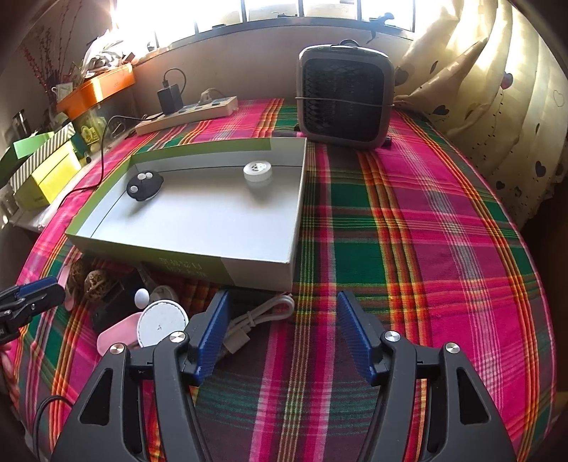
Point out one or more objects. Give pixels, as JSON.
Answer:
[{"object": "white cable", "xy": [259, 315]}]

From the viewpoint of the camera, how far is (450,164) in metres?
0.24

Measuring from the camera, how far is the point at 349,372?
104 mm

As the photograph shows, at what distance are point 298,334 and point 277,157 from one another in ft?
0.57

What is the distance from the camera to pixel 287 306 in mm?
132

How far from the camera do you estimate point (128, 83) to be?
392 mm

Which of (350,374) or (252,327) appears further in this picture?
(252,327)

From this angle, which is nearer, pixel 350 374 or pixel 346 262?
pixel 350 374

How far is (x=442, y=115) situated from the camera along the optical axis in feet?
1.15

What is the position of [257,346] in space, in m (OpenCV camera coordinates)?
(-0.015, 0.064, 0.118)

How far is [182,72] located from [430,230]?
2.196ft

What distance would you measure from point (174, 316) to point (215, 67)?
60.0cm

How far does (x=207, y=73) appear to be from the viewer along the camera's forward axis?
437 mm

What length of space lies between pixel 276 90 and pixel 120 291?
1.785ft

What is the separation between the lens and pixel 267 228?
6.85 inches

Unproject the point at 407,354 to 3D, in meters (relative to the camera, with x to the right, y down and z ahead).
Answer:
(0.045, 0.042, 0.062)

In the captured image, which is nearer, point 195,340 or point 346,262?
point 195,340

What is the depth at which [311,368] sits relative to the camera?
0.11 meters
